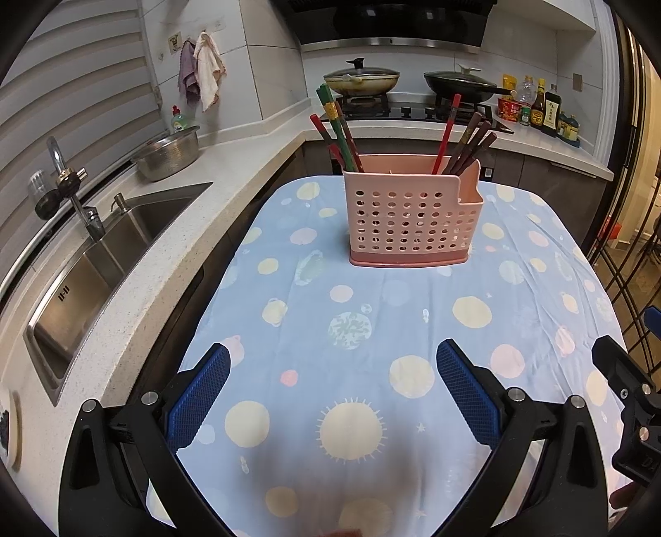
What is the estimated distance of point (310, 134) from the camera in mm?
768

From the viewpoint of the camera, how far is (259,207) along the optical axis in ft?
1.812

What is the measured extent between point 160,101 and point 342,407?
1.205 m

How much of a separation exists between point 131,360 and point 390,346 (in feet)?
1.061

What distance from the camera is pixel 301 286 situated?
13.67 inches

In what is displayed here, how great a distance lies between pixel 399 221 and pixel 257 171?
1.225 feet

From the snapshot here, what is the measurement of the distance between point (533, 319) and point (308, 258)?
34.4 centimetres

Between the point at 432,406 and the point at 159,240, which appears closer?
the point at 432,406

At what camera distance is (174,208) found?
0.555 m

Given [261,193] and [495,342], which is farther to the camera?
[261,193]

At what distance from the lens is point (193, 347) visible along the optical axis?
0.963ft

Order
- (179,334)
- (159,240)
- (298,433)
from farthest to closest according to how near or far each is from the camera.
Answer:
(159,240), (179,334), (298,433)

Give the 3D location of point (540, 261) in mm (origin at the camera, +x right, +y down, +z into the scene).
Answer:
(358, -12, 326)

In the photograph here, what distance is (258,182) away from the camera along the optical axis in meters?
0.534

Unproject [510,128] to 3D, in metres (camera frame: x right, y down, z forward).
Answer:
(0.732, -0.571, 0.731)

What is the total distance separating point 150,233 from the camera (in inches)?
25.51

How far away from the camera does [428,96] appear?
1.014 metres

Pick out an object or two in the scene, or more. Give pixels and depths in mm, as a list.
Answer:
- pink holder (409,215): 298 mm
- tablecloth (413,331): 282 mm
